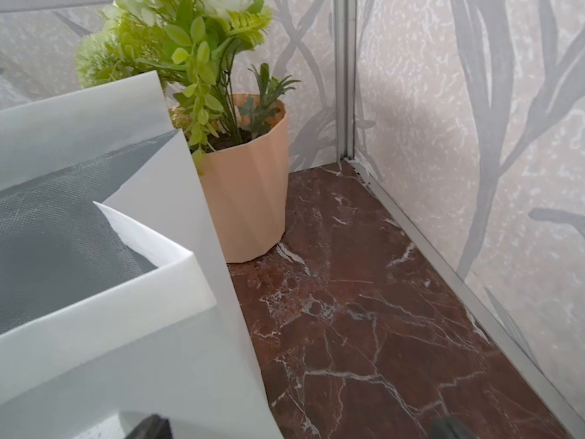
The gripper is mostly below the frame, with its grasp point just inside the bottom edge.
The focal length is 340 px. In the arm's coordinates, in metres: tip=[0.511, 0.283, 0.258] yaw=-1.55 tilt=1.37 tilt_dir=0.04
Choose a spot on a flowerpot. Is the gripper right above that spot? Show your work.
Flowerpot: pixel (249, 182)
Going straight down, the gripper lands: below the image
Gap right in the image ≈ -0.073 m
Gap up in the image ≈ 0.328 m
Image right, in the arm's axes = (cos(yaw), sin(yaw)) = (cos(-1.55), sin(-1.55)) = (0.021, -1.000)
Image up, in the arm's axes = (-sin(yaw), cos(yaw)) = (1.000, 0.021)
Move = gap right × image right + gap up × image up = -0.073 × (0.021, -1.000) + 0.328 × (1.000, 0.021) = (0.326, 0.080) m
Goal = tip + move = (0.511, 0.283) + (0.326, 0.080) = (0.837, 0.363) m
Length of the move = √(0.326² + 0.080²) = 0.336 m
Lined up (within 0.02 m)? 0.336 ≥ 0.02, so no
